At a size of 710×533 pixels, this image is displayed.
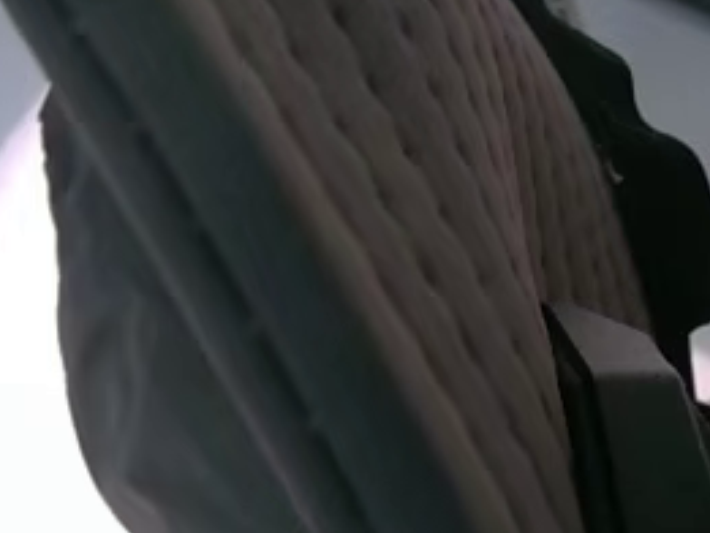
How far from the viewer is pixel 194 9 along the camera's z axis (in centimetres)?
6.2

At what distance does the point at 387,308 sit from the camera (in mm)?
64

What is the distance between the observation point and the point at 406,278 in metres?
0.07

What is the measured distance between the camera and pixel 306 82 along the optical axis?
69mm

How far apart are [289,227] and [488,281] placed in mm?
18

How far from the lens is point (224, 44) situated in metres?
0.06

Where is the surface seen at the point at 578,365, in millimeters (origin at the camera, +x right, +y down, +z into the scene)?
(17, 8, 82)

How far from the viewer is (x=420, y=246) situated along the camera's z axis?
0.228ft

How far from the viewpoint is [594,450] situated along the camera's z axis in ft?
0.24

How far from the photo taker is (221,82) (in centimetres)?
6.2

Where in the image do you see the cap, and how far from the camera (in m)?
(281, 145), 0.062 m

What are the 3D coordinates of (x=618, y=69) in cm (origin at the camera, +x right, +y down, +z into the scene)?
(4.3, -3.2, 17.2)
